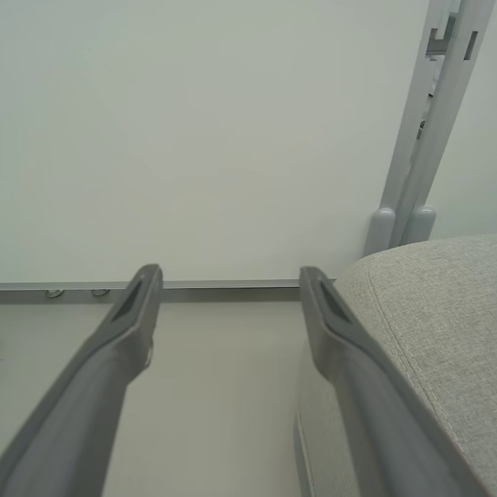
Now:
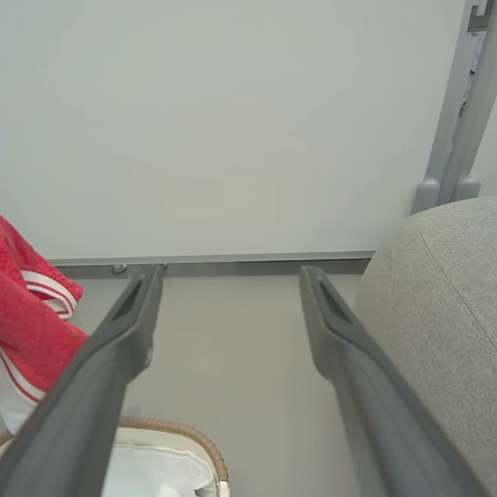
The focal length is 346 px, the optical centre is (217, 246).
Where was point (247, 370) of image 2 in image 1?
[188, 415]
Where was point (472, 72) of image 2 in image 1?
[431, 95]
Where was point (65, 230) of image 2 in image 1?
out of view
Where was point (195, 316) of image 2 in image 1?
hidden
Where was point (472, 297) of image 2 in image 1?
[429, 376]
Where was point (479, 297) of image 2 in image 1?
[437, 377]
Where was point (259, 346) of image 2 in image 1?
[203, 386]
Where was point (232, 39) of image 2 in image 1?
[174, 48]
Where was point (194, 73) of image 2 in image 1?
[131, 84]
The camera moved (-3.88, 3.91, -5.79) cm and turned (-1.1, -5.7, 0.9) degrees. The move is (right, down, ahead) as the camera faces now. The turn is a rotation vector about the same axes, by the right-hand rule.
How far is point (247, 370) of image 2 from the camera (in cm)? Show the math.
Same point in image 1: (188, 415)
Lens distortion: small
With the camera's turn undone = (188, 415) rotated by (1.1, 5.7, -0.9) degrees = (225, 407)
Disparity in y = 407 - 370 = 37 px
Pixels from centre = 407 - 246 = 161 px
Depth = (focal length * move down - pixels from centre * move ahead) / disparity = (346 * 3.91 - 161 * (-5.79)) / 37 = (1352.86 - (-932.19)) / 37 = 2285.05 / 37 = 61.8 cm
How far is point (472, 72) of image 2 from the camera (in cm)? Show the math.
Same point in image 1: (431, 95)
Lens distortion: too large to triangulate
Estimated depth: about 51.1 cm
